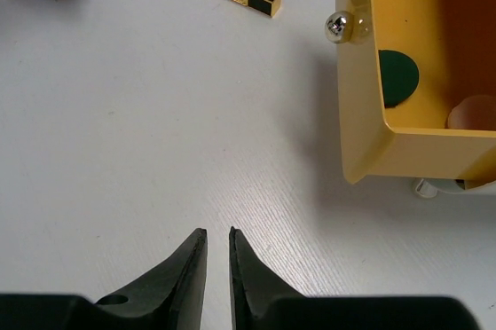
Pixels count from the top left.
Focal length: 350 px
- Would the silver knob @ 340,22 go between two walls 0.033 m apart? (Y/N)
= Y
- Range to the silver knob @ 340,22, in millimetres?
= 256
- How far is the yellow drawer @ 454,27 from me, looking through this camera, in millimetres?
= 302
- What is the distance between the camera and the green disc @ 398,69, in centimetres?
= 28.1
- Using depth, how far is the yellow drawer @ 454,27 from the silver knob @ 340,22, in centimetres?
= 12.6
